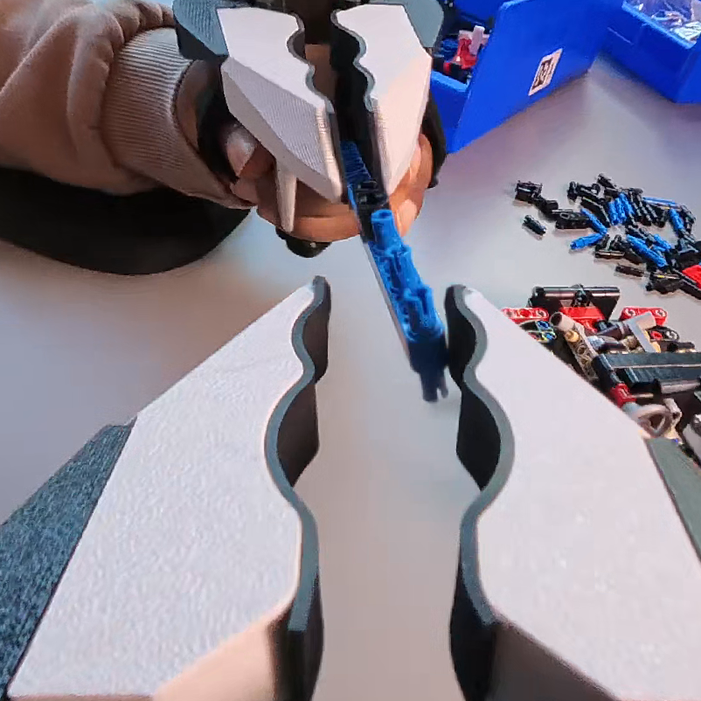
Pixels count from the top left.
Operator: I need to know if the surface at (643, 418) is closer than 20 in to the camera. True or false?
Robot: true
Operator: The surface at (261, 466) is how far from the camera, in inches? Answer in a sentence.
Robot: The surface at (261, 466) is at a depth of 3.5 in.
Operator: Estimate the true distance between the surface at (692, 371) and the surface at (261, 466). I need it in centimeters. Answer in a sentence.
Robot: Measured in 3D, the distance from the surface at (692, 371) to the surface at (261, 466) is 22.9 cm.
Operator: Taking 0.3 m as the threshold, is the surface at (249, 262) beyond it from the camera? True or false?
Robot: true
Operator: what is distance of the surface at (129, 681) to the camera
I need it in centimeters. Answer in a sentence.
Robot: The depth of the surface at (129, 681) is 6.5 cm.
